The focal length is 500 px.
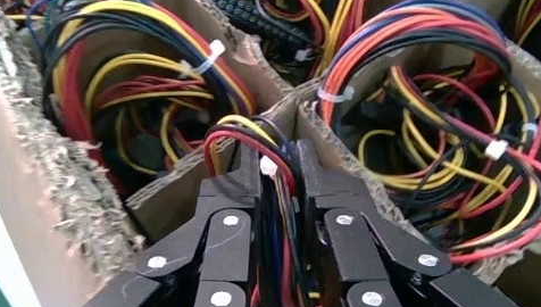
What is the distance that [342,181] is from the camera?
0.135 m

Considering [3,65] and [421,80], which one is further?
[421,80]

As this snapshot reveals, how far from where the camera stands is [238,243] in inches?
4.11

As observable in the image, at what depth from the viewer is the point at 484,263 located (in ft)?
0.532

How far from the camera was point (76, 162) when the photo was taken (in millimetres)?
172

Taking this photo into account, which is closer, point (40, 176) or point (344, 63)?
point (40, 176)

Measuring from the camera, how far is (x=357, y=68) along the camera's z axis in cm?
19.5

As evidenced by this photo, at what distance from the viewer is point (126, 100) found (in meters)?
0.225

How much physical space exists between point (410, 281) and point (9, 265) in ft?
1.340

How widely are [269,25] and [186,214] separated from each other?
0.307 feet

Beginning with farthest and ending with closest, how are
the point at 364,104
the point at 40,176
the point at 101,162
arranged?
1. the point at 364,104
2. the point at 101,162
3. the point at 40,176

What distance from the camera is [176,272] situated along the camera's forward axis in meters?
0.098

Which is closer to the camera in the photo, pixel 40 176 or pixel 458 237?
pixel 40 176

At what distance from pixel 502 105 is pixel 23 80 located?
192 mm

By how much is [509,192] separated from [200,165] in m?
0.112

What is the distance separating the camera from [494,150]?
0.574ft

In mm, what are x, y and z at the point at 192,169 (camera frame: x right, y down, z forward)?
(-30, 6, 189)

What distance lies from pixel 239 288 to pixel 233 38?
0.486ft

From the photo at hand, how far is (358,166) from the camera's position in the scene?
18.7 cm

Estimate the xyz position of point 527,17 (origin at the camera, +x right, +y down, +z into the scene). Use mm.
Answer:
(135, -72, 267)

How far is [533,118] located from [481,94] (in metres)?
0.022

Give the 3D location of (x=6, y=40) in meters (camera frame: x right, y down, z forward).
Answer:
(-0.107, -0.046, 0.194)

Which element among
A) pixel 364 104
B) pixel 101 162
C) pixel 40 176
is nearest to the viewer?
pixel 40 176
